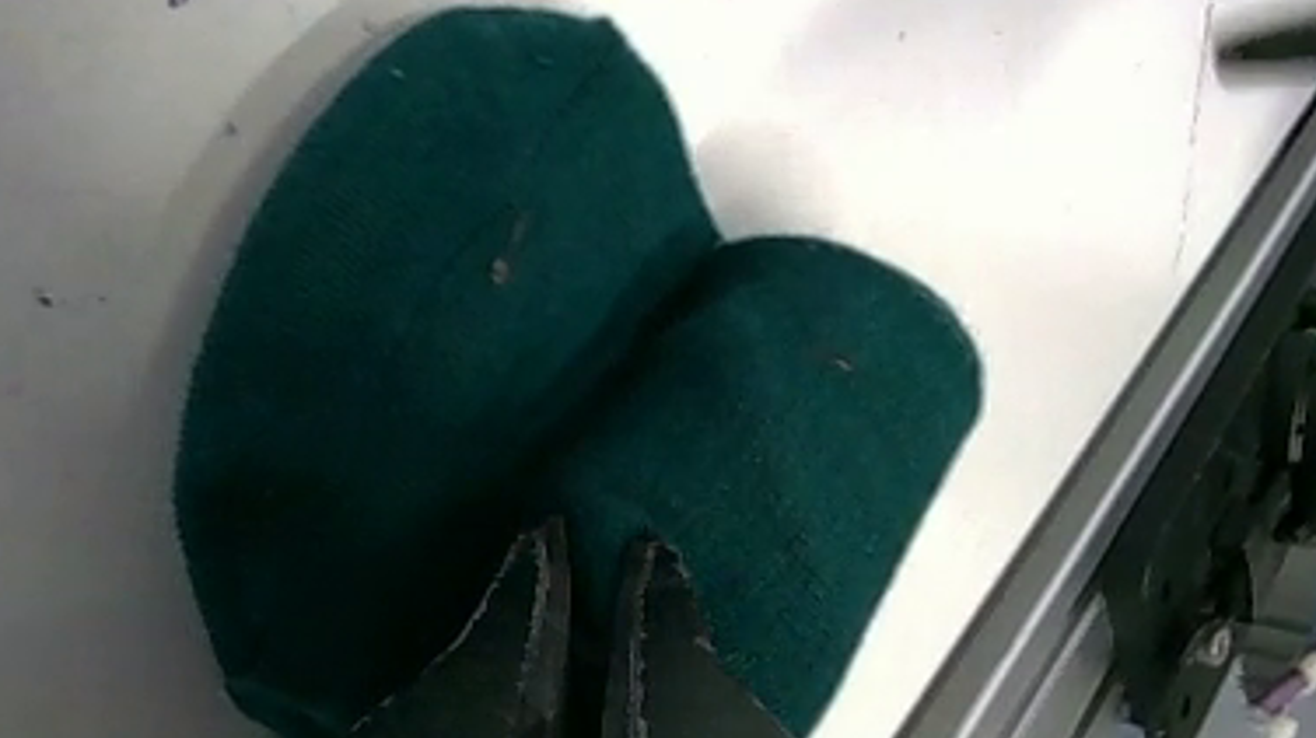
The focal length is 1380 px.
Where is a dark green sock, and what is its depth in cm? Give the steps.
Position in the image: (477, 229)
Edges: (212, 639), (614, 33)
Size in the image = √((614 - 212)² + (639 - 33)²) = 727 px
Physical size ≈ 8.1 cm
Distance from the camera = focal length · physical size / size in the image = 1380 · 8.1 / 727 = 15.4 cm
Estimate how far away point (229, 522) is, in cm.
13.4
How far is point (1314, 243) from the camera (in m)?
0.37
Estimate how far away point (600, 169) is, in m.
0.16
